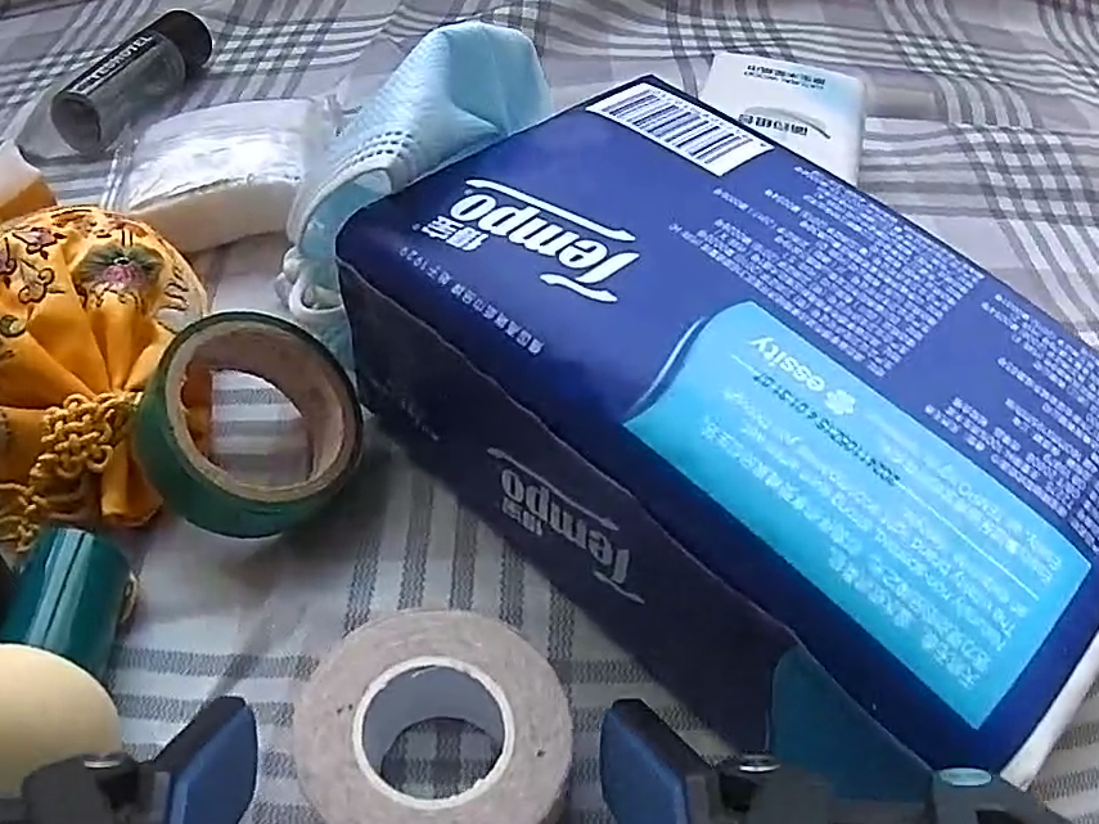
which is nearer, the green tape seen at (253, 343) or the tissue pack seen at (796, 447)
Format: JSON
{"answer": "tissue pack"}

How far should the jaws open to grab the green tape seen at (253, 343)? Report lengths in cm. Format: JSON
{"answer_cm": 4.8}

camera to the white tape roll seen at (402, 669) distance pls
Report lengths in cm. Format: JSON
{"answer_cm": 14.9}

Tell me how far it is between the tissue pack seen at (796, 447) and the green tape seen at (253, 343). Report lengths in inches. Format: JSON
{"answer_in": 4.8}

